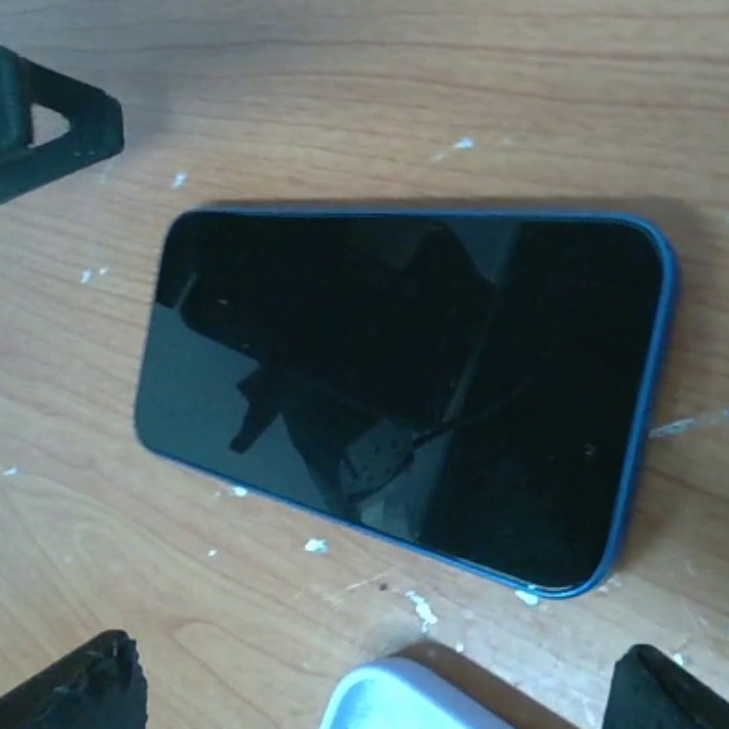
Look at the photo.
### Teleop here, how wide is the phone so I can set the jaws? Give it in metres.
0.071 meters, roughly.

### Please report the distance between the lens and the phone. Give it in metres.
Around 0.152 meters.

